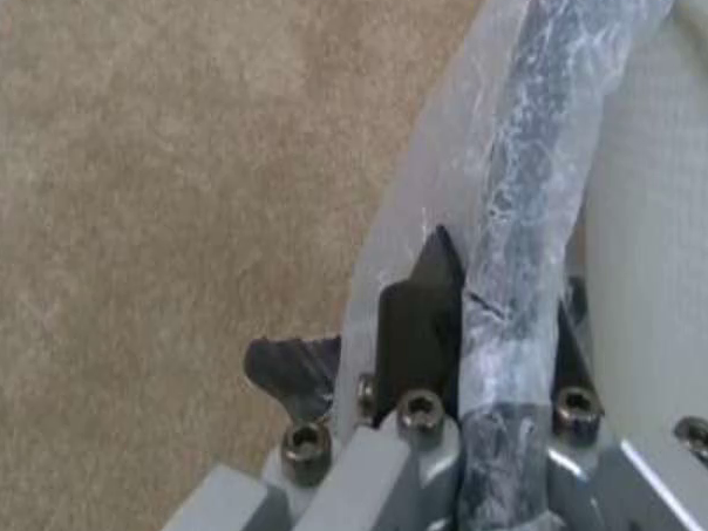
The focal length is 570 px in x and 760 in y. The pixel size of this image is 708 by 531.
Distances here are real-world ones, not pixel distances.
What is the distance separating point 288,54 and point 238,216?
5.25 inches

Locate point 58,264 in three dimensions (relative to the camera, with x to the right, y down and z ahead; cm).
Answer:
(-20.1, 0.0, 40.9)

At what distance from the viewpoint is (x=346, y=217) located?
0.451 meters

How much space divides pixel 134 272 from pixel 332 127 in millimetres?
177

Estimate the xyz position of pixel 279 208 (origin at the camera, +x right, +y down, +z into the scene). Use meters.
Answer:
(-0.056, -0.033, 0.448)

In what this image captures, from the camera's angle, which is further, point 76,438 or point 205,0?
point 205,0

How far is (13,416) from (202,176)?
0.173 m

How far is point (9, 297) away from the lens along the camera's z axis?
0.397 meters

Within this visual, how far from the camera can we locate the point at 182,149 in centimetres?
45.7

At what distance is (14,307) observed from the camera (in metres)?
0.394

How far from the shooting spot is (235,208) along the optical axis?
17.44 inches

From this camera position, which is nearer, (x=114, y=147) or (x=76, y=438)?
(x=76, y=438)

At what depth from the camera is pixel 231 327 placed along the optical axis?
1.330 ft

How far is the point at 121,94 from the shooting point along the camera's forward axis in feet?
1.547

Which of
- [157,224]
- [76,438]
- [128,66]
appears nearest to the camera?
[76,438]

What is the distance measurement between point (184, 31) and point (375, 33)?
0.167 meters

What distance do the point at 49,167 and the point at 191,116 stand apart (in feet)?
0.343

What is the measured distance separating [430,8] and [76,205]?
33.9 centimetres

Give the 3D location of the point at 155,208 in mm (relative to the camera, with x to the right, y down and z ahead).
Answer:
(-145, -32, 435)

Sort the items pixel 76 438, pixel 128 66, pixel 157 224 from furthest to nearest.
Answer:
1. pixel 128 66
2. pixel 157 224
3. pixel 76 438

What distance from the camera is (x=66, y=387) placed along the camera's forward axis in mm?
377

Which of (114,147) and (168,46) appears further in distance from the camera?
(168,46)

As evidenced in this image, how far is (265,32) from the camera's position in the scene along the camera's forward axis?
516 millimetres
